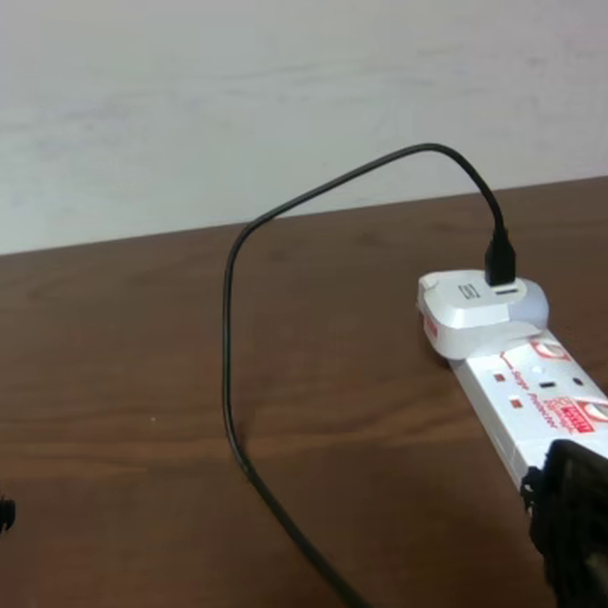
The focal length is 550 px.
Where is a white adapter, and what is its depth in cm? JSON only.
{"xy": [542, 404], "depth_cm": 28.8}
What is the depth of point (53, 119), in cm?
56.0
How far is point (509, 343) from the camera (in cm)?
32.4
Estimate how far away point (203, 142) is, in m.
0.57
